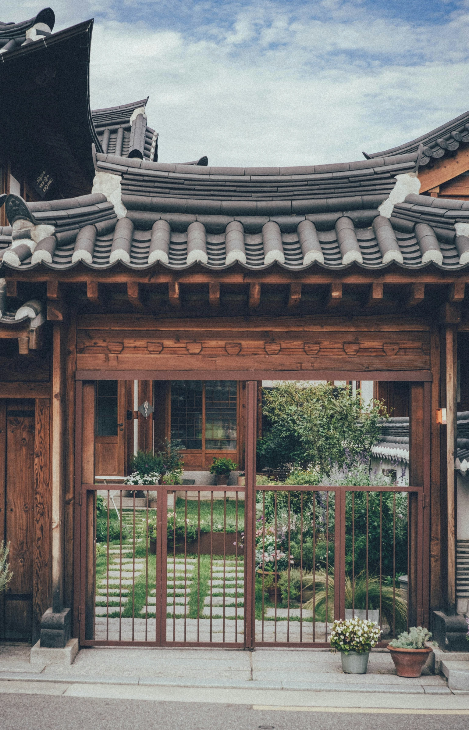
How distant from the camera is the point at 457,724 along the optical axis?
446 centimetres

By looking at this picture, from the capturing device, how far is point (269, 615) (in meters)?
7.18

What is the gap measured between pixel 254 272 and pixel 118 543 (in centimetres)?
687

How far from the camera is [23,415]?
6.04m

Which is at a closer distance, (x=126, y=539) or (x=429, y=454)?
(x=429, y=454)

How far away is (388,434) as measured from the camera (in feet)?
42.1

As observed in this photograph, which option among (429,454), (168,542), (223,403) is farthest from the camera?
(223,403)

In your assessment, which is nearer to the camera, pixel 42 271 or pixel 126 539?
pixel 42 271

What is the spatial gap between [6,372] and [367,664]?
4.52 metres

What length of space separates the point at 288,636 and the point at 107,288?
12.4ft

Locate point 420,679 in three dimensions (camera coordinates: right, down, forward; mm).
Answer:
(1680, 2842, 5156)

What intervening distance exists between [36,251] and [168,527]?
19.8 ft

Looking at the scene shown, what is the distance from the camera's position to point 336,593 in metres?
5.66

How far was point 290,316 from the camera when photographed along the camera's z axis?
225 inches

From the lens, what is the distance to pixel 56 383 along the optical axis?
5.55 meters

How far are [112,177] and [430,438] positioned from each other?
4162 mm

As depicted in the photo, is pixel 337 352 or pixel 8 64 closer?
pixel 337 352

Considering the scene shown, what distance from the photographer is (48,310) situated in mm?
5375

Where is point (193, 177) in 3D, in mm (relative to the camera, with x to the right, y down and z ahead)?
(-427, -1956, 5961)

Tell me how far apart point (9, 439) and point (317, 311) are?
3496mm

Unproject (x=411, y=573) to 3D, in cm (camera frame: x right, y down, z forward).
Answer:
(176, 207, 565)

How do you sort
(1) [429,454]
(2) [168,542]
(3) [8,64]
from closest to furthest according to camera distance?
(1) [429,454], (3) [8,64], (2) [168,542]

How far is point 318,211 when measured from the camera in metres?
5.83
